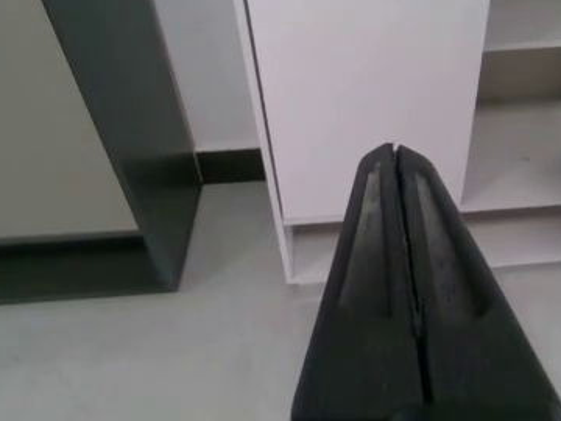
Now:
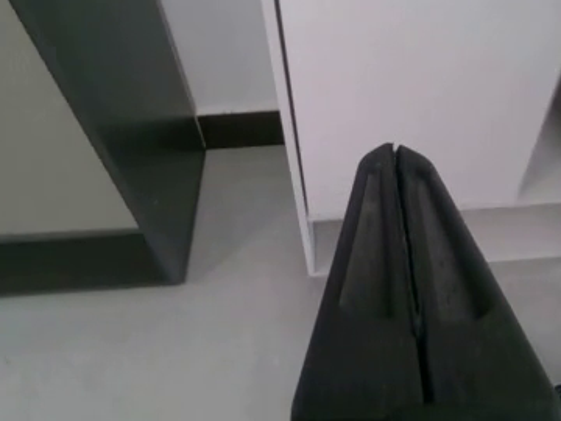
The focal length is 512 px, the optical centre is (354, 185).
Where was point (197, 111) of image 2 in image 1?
[195, 148]
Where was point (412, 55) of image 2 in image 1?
[356, 71]
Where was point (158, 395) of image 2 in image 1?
[147, 384]
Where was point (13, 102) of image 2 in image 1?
[46, 111]
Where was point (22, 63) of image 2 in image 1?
[57, 78]
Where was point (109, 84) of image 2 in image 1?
[122, 106]
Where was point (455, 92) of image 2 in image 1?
[395, 104]
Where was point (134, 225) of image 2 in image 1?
[135, 227]
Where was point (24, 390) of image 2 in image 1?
[27, 381]
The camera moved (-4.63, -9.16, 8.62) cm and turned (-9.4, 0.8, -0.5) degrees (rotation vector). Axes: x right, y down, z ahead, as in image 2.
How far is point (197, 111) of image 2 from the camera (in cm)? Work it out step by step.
Same point in image 1: (195, 148)
Lens distortion: small
Without the rotation = (195, 148) rotated by (9.4, -0.8, 0.5) degrees = (184, 60)
Parallax in y = 60 - 111 = -51 px
Pixels from centre = 60 - 185 = -125 px
Depth = (focal length * move down - pixels from centre * move ahead) / parallax = (512 * (-9.16) - (-125) * 8.62) / (-51) = (-4689.92 - (-1077.5)) / (-51) = -3612.42 / (-51) = 70.8 cm
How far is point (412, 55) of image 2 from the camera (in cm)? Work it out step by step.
Same point in image 1: (356, 71)
Lens distortion: small
Without the rotation = (356, 71) rotated by (9.4, -0.8, 0.5) degrees = (350, -21)
Parallax in y = -21 - 55 = -76 px
Pixels from centre = -21 - 185 = -206 px
Depth = (focal length * move down - pixels from centre * move ahead) / parallax = (512 * (-9.16) - (-206) * 8.62) / (-76) = (-4689.92 - (-1775.72)) / (-76) = -2914.2 / (-76) = 38.3 cm
